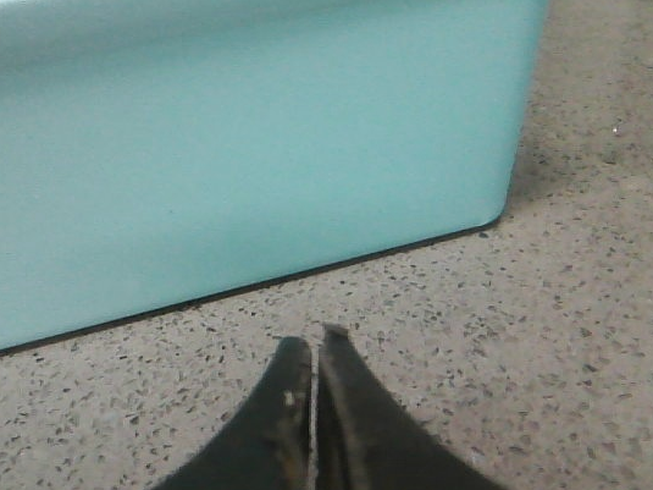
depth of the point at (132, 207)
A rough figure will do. approx. 16 cm
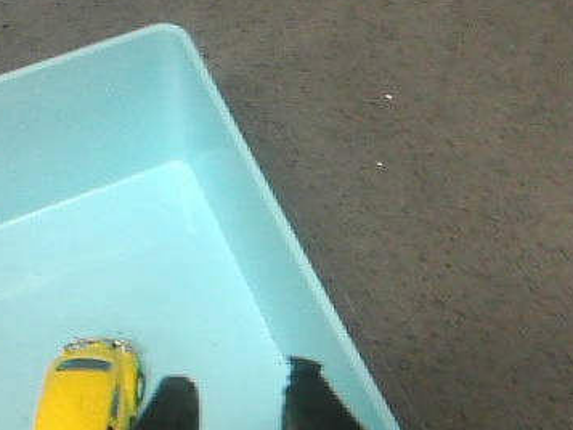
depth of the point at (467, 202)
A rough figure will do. approx. 46 cm
